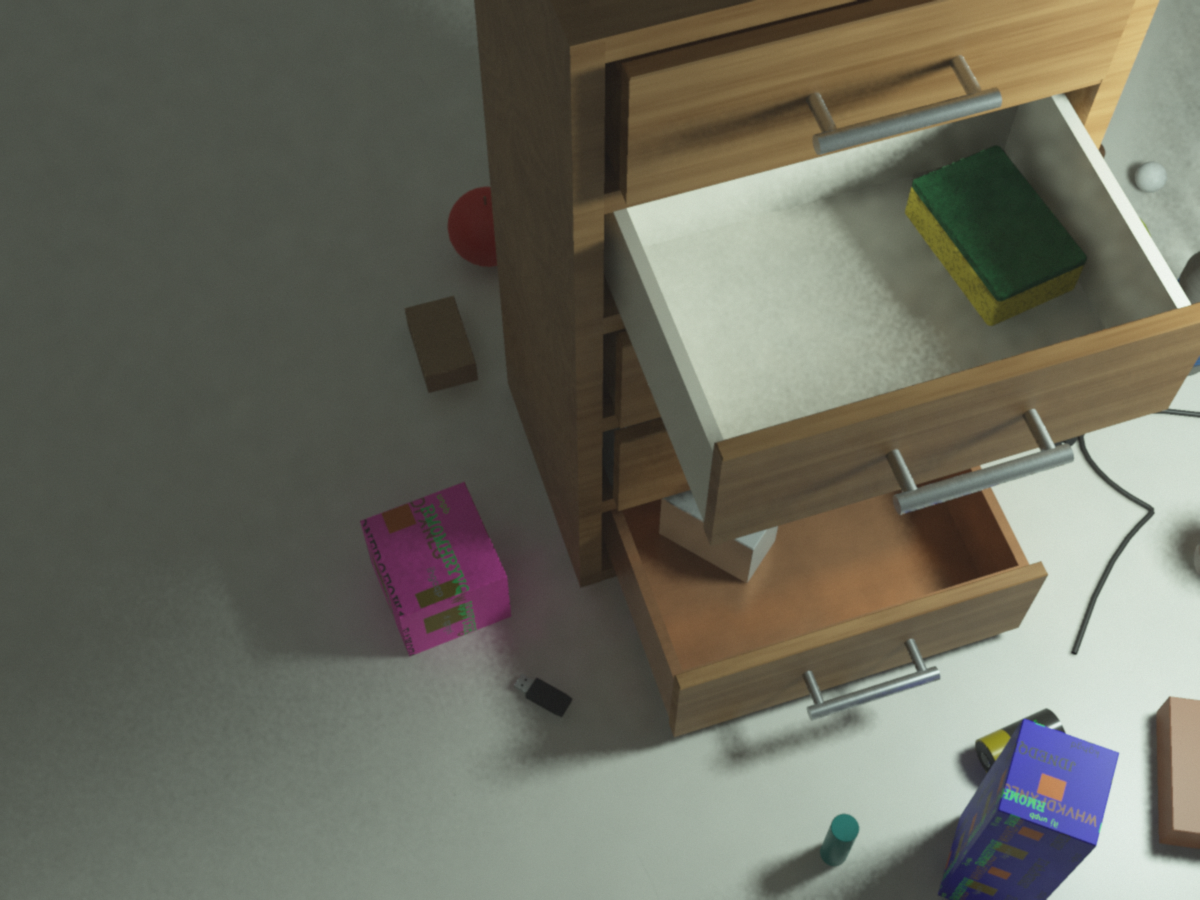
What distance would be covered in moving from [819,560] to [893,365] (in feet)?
1.212

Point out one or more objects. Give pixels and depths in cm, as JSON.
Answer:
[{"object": "plug", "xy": [544, 694], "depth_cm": 130.2}, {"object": "box", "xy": [1030, 817], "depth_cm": 104.8}]

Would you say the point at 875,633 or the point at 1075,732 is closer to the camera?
the point at 875,633

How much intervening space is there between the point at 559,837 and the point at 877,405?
525mm

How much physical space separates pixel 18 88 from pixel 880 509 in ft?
3.001

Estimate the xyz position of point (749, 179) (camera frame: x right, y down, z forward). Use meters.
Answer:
(0.091, -0.165, 1.020)

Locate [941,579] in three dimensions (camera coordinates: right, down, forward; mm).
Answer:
(273, 103, 1337)

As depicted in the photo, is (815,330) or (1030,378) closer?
(1030,378)

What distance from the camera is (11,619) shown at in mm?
1341

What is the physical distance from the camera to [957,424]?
2.993ft

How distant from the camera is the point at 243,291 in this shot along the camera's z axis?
4.907 ft

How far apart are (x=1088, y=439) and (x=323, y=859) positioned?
719 mm

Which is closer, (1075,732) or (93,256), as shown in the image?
(1075,732)

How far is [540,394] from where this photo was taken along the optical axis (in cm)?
126.2

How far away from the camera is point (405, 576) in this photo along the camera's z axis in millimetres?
1275

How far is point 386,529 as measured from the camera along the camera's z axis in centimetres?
129.4

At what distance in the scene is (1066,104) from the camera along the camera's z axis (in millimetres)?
997

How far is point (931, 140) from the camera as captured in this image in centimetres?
104.7
